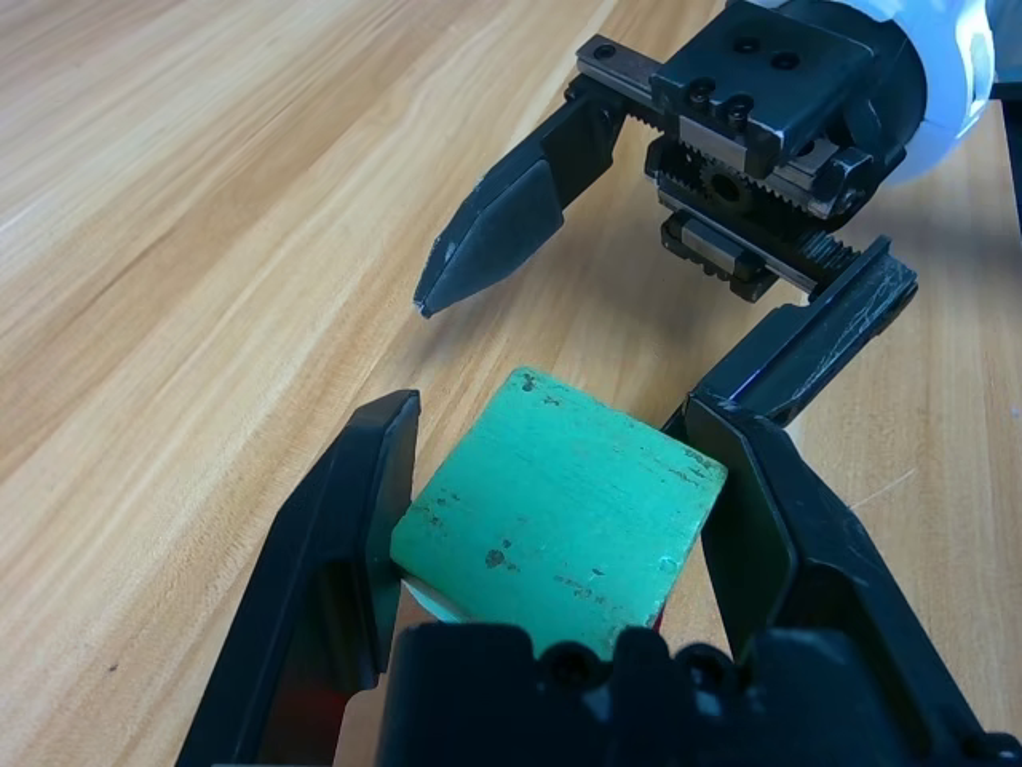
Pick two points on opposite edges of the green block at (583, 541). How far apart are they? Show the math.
Real span ≈ 3.9 cm
Edge pixels: (439, 468), (672, 587)
Span in pixels = √((672 - 439)² + (587 - 468)²) = 262 px
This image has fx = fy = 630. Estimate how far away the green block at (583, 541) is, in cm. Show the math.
Distance = focal length · real span / span in pixels = 630 · 3.9 / 262 = 9.4 cm
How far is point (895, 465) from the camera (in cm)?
21.1
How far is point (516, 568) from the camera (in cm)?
9.0
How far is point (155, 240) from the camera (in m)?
0.253
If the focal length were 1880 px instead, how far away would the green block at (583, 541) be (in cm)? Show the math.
Distance = focal length · real span / span in pixels = 1880 · 3.9 / 262 = 28.0 cm
